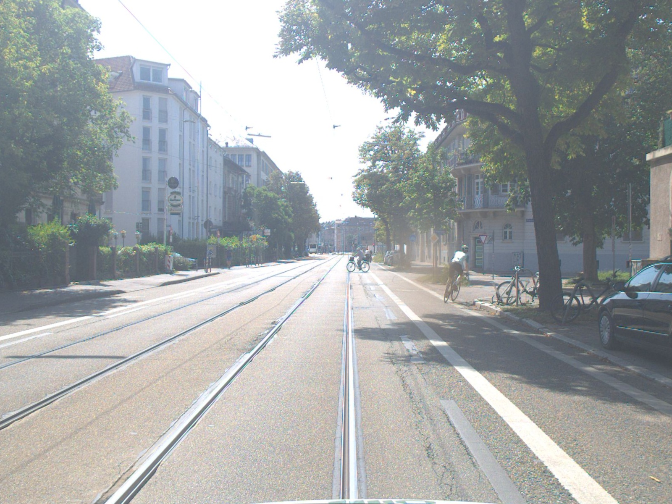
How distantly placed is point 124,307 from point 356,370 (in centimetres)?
1187

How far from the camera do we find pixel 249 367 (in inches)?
349

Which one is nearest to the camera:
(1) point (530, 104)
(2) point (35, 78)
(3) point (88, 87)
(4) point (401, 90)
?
(1) point (530, 104)

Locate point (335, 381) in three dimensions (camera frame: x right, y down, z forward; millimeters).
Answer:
(-6, 1438, 7896)

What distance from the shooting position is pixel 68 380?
7776 mm

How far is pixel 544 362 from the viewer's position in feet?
31.2

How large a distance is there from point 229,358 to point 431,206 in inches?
1172

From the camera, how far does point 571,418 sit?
6.17 meters

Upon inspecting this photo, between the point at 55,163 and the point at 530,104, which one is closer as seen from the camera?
the point at 530,104

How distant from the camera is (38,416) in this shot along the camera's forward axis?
20.0ft

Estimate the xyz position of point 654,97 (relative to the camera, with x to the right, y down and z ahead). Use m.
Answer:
(12.39, -5.73, 26.15)

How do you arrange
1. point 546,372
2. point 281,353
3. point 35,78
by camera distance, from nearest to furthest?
point 546,372
point 281,353
point 35,78

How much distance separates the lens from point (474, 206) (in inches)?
2077

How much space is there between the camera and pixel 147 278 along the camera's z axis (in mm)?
35816

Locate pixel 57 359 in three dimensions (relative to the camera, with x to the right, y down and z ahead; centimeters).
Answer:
(-383, 141, 940)

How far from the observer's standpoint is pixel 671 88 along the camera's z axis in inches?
1003

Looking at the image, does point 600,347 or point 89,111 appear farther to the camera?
point 89,111

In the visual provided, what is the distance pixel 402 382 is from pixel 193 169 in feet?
225

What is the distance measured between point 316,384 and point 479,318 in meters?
9.05

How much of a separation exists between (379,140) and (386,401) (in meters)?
55.3

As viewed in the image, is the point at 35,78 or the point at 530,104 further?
the point at 35,78

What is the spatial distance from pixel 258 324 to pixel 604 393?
7974mm

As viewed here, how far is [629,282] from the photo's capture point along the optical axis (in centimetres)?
1040
